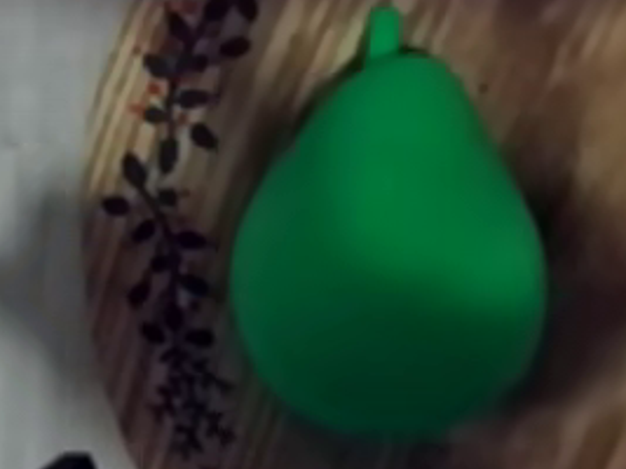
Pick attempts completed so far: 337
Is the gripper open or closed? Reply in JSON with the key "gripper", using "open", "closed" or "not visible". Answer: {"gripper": "not visible"}
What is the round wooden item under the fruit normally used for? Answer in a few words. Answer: Serving or holding food
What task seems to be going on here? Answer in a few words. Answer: Possibly reaching for the toy fruit
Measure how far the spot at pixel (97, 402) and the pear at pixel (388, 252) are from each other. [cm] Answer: 11.5 cm
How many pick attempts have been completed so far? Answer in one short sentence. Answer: So far, 337 pick attempts have been completed.
